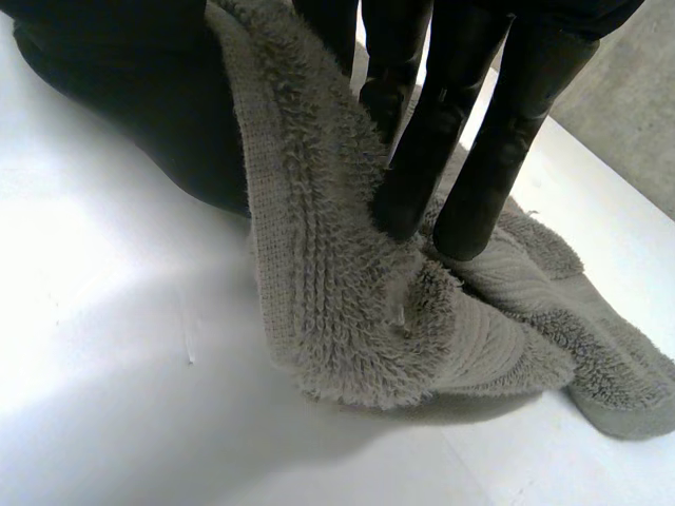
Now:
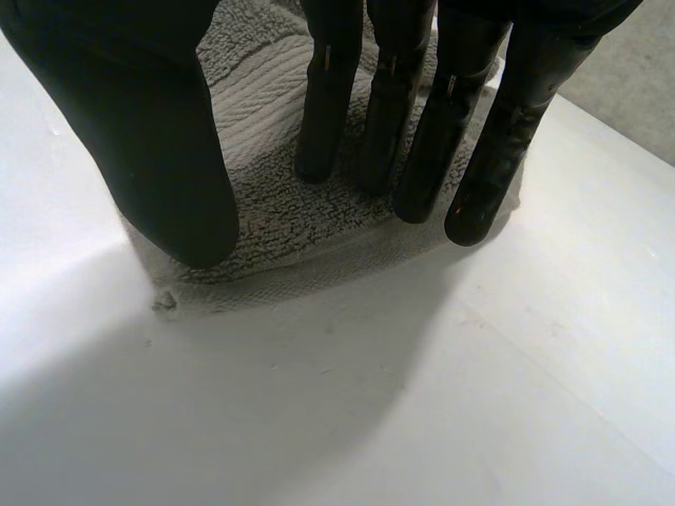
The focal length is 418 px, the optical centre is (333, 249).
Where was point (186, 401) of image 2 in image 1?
out of view
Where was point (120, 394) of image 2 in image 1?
out of view
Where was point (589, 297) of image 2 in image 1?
out of view
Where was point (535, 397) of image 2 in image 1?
out of view
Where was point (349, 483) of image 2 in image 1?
out of view
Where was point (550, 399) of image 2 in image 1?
out of view
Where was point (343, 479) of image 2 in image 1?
out of view
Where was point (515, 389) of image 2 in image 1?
out of view
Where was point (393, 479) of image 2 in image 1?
out of view
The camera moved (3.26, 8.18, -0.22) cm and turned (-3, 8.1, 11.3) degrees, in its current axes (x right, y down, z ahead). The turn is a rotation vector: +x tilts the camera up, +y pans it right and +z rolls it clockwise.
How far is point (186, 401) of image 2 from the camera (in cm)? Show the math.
In image 1: out of view, so can't triangulate
Depth by eye ≈ 18.8 cm
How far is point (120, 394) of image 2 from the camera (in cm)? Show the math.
In image 1: out of view, so can't triangulate
Depth by eye ≈ 18.3 cm
